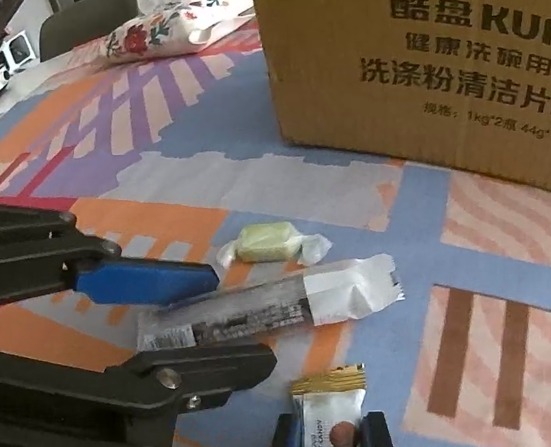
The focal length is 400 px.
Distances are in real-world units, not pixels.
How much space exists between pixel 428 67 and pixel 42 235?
17.3 centimetres

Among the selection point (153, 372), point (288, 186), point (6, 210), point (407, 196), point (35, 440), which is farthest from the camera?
point (288, 186)

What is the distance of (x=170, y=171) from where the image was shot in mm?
250

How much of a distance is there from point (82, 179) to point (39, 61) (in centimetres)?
96.5

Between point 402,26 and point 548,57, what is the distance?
0.063 m

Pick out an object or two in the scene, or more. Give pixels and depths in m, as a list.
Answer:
- floral tissue pouch [169,30]: 0.417 m
- large cardboard box [487,66]: 0.148 m
- green wrapped candy [269,251]: 0.170 m

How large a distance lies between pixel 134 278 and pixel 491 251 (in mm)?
145

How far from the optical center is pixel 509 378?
11.4 centimetres

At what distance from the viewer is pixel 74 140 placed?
34.2 centimetres

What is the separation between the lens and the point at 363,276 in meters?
0.139

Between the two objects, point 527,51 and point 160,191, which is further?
point 160,191

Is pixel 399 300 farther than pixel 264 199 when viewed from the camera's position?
No

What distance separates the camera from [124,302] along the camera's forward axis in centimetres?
14.0

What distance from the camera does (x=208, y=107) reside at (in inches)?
12.18

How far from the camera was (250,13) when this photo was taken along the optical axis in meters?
0.477

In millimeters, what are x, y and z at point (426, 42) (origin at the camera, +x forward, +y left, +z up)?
(155, -61, 83)

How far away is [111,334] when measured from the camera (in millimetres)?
166

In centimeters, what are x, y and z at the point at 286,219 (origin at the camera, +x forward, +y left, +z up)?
(19.3, -0.5, 0.2)
